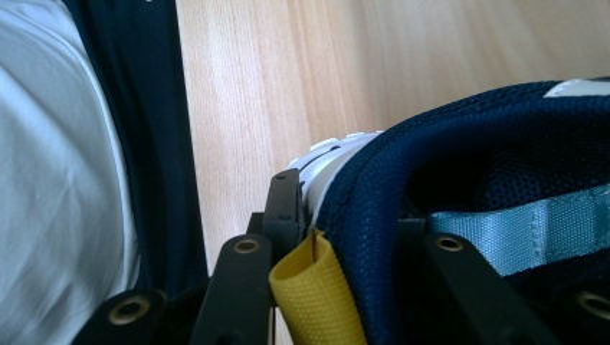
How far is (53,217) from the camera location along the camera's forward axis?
20.8 centimetres

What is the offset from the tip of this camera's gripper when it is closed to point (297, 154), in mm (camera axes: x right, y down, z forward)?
(-14, -19, 103)

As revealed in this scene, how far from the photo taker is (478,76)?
0.217m

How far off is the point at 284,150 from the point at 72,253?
165mm

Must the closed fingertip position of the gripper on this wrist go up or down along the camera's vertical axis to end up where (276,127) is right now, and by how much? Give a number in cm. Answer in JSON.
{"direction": "up", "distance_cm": 3.8}

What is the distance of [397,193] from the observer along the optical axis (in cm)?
7.6

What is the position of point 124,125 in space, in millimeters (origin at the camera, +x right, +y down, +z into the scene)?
(-150, -39, 259)

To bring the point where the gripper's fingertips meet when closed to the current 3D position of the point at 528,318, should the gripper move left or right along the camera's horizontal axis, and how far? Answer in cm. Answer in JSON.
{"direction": "right", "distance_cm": 2.7}

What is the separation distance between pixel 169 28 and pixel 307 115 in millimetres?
160

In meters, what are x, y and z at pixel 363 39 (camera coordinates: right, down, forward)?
(0.042, -0.095, 0.224)

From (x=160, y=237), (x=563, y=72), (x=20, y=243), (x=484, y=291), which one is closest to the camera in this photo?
(x=484, y=291)

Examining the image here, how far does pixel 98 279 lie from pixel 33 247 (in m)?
0.053

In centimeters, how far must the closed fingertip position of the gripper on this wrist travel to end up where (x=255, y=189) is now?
11.0

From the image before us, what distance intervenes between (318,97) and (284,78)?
1.11 inches

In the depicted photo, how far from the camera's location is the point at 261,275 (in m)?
0.062

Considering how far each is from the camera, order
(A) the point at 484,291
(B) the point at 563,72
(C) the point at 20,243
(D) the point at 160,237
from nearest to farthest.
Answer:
1. (A) the point at 484,291
2. (C) the point at 20,243
3. (B) the point at 563,72
4. (D) the point at 160,237

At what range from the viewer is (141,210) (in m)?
0.255

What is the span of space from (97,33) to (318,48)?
0.202 meters

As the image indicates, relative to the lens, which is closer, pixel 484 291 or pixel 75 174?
pixel 484 291

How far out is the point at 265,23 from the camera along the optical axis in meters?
0.228

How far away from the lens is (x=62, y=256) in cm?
21.2

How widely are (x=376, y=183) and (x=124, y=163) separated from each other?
241mm

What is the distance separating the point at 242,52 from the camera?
22.6 centimetres

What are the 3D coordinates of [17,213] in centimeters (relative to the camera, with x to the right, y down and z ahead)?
(-17.8, 2.6, 19.3)

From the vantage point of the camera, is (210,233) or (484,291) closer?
(484,291)

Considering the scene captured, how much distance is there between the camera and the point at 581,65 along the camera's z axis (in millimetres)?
214
